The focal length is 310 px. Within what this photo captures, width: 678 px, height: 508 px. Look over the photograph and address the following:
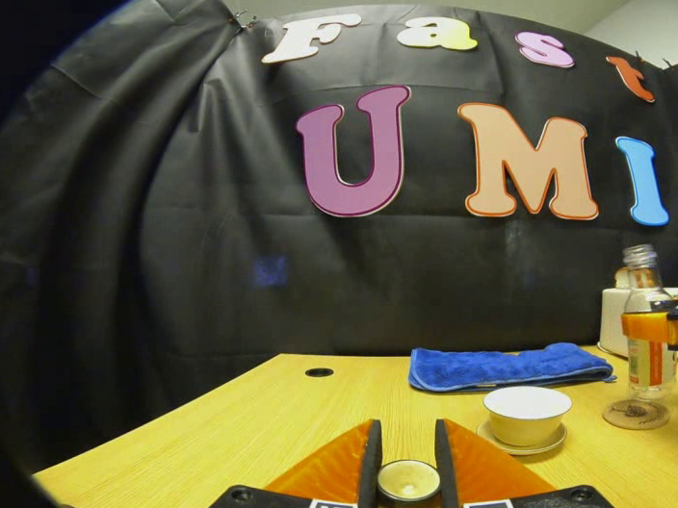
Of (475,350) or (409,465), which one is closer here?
(409,465)

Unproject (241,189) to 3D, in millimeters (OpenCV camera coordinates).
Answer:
(-238, -178, 700)

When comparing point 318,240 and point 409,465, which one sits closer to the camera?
point 409,465

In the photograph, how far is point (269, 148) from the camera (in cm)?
70.7

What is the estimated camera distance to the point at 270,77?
736 mm

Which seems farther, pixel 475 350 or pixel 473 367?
pixel 475 350

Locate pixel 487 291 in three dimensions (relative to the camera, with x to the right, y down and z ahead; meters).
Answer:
(0.308, 0.084, 0.582)

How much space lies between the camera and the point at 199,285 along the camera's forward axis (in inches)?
24.93

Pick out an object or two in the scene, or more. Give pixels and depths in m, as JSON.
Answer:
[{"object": "coaster", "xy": [636, 413], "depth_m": 0.178}, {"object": "open teacup", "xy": [527, 415], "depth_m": 0.189}, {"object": "lid", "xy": [408, 480], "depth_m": 0.086}]

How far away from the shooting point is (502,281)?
22.54 inches

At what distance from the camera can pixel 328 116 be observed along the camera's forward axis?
635 mm

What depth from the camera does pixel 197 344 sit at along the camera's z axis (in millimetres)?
612

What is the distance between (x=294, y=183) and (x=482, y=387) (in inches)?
23.99

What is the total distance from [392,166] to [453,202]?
156 millimetres

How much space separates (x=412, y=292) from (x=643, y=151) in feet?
2.613

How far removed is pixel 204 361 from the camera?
0.612m

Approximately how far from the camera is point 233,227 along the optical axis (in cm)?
68.6

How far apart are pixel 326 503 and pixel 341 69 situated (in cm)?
88.6
